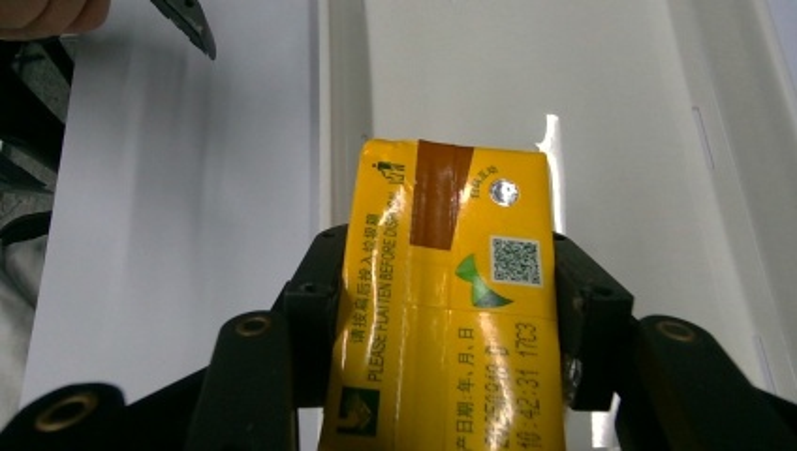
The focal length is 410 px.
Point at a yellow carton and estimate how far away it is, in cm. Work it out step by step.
Position in the image: (446, 380)
Endpoints: (343, 295), (553, 295)
Span in the image = 553 - 343 = 210 px
Real span ≈ 3.9 cm
Distance from the camera = focal length * real span / span in the image = 410 * 3.9 / 210 = 7.6 cm
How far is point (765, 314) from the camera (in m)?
0.182
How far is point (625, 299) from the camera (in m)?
0.068
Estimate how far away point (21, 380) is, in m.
0.281
